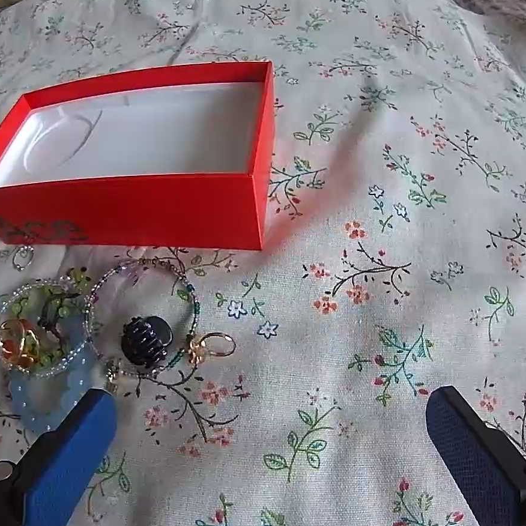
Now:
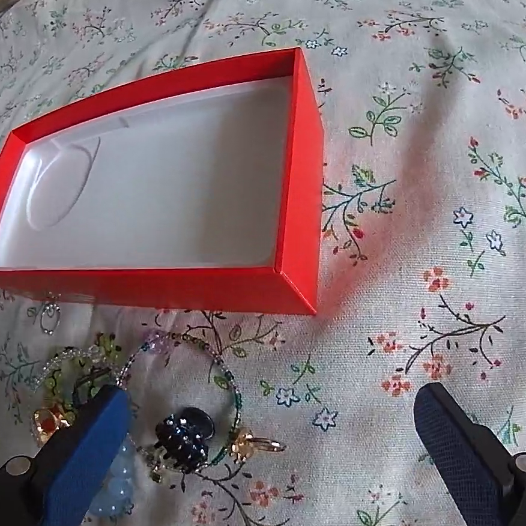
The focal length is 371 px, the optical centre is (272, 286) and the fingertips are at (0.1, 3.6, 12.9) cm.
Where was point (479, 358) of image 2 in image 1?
[391, 288]
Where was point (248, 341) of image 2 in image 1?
[207, 265]
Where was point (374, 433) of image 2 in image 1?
[309, 341]
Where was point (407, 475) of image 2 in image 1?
[339, 382]
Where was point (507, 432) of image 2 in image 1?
[421, 346]
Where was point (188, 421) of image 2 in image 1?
[151, 325]
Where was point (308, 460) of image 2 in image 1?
[253, 362]
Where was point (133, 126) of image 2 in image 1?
[133, 105]
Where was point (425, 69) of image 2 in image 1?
[356, 99]
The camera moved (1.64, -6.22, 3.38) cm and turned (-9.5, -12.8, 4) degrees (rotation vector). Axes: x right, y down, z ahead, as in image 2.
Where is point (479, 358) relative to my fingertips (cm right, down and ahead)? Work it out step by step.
In image 1: (391, 288)
Lens distortion: significant, but it mostly cancels in the depth
With the camera's turn undone = (391, 288) rotated by (9.5, 12.8, -4) degrees = (492, 210)
Disparity in y = 210 - 358 = -148 px
Pixels from centre = 210 - 286 = -76 px
Depth = (focal length · move down - pixels from centre · move ahead) / disparity = (371 · (-6.22) - (-76) · 3.38) / (-148) = (-2307.62 - (-256.88)) / (-148) = -2050.74 / (-148) = 13.9 cm
Right of the camera ≈ 8.8 cm
Down from the camera ≈ 3.1 cm
Offset = (right, down, depth) - fingertips = (8.8, 3.1, 13.9) - (0.1, 3.6, 12.9) = (8.7, -0.5, 1.0) cm
If I closed now, would that point be between the fingertips? no
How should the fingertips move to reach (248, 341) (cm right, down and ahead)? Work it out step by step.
In image 1: (207, 265)
Lens distortion: small
With the camera's turn undone = (207, 265) rotated by (9.5, 12.8, -4) degrees = (287, 204)
Disparity in y = 204 - 341 = -137 px
Pixels from centre = 204 - 286 = -82 px
Depth = (focal length · move down - pixels from centre · move ahead) / disparity = (371 · (-6.22) - (-82) · 3.38) / (-137) = (-2307.62 - (-277.16)) / (-137) = -2030.46 / (-137) = 14.8 cm
Right of the camera = (x - centre x) · depth / focal length = (248 - 272) · 14.8 / 371 = -1.0 cm
Down from the camera = (y - centre y) · depth / focal length = (341 - 286) · 14.8 / 371 = 2.2 cm
Offset = (right, down, depth) - fingertips = (-1.0, 2.2, 14.8) - (0.1, 3.6, 12.9) = (-1.1, -1.4, 1.9) cm
If I closed now, would that point be between the fingertips? no
